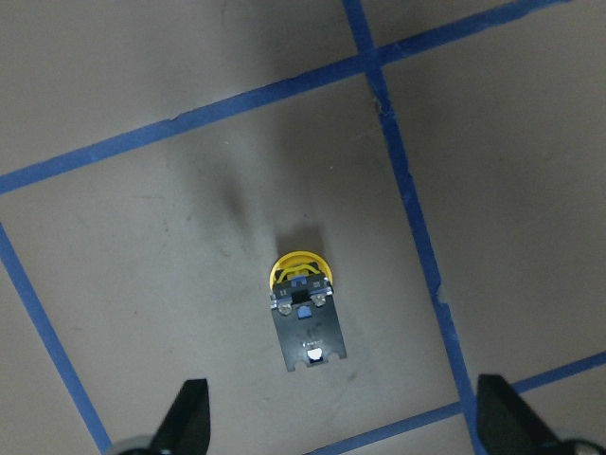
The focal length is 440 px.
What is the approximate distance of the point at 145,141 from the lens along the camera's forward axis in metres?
0.252

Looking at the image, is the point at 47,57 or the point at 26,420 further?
the point at 26,420

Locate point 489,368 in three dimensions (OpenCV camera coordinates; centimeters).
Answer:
(12.5, 9.5, 30.0)

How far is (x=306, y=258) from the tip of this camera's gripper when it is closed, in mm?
117

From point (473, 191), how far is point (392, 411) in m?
0.158

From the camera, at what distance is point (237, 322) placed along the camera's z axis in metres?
0.280

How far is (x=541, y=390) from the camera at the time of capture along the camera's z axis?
12.07 inches

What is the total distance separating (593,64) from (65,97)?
12.06 inches

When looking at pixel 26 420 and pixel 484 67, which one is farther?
pixel 26 420

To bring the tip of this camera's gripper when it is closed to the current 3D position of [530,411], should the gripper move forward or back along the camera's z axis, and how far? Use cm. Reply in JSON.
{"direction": "back", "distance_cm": 4.1}

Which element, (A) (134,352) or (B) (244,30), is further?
(A) (134,352)

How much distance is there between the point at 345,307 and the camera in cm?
28.3

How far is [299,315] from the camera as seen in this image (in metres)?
0.203

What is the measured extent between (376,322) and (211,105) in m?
0.169

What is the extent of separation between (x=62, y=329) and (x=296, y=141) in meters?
0.186

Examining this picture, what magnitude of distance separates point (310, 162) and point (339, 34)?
73mm

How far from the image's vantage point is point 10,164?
250mm

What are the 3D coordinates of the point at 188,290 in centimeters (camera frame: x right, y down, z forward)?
(-7.3, 3.8, 27.3)

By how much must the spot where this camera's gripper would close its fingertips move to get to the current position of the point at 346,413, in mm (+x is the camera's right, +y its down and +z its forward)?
(15, 68, 140)

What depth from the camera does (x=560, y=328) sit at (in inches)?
11.70

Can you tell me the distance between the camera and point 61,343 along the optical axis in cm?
27.5

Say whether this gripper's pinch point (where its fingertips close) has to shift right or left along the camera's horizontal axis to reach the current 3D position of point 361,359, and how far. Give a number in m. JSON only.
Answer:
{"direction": "right", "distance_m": 0.025}

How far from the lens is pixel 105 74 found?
9.58 inches

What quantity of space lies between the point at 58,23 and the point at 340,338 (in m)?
0.224

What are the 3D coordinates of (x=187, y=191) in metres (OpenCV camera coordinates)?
(-0.070, -0.023, 0.260)
